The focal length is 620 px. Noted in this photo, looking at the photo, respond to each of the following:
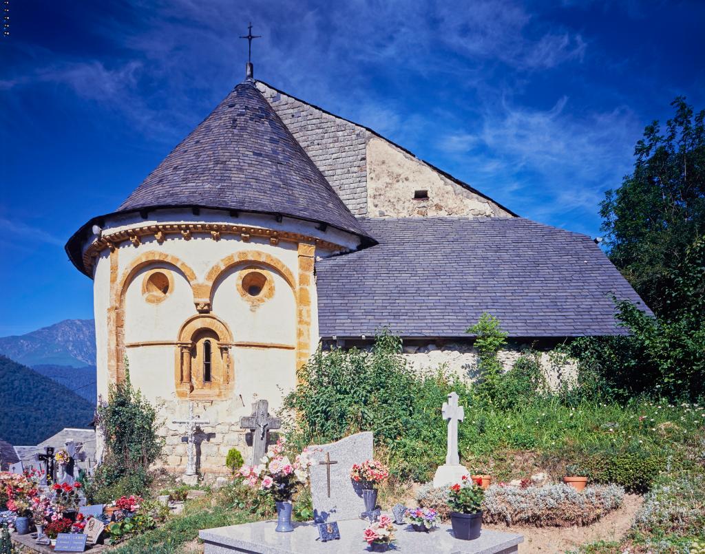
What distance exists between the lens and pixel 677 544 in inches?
274

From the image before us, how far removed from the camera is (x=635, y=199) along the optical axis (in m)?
28.1

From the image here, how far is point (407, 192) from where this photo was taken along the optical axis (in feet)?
60.1

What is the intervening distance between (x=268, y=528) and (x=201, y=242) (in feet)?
24.6

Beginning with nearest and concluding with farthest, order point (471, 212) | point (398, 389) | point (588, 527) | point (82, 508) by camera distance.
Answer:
point (588, 527)
point (82, 508)
point (398, 389)
point (471, 212)

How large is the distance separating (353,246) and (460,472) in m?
7.62

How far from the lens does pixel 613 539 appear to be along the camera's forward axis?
779 cm

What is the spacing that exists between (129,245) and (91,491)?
17.5ft

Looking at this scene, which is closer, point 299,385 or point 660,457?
point 660,457

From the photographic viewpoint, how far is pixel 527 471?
9.82m

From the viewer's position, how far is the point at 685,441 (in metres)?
9.52

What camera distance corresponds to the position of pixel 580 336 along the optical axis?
43.3 feet

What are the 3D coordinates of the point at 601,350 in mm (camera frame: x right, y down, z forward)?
(5339, 1580, 13219)

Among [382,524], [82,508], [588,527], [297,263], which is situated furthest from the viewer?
[297,263]

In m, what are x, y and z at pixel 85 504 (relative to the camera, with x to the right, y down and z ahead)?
(-4.77, 4.07, 11.00)

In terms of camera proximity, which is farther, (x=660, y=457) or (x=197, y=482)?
(x=197, y=482)

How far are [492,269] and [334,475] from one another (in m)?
8.51

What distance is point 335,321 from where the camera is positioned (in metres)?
13.5

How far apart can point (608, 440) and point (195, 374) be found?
8.56m

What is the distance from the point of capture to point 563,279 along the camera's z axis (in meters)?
15.1

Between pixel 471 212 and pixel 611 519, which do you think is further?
pixel 471 212

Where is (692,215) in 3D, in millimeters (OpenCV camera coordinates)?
(14398, -2621, 26062)

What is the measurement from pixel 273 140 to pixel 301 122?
3.16 metres
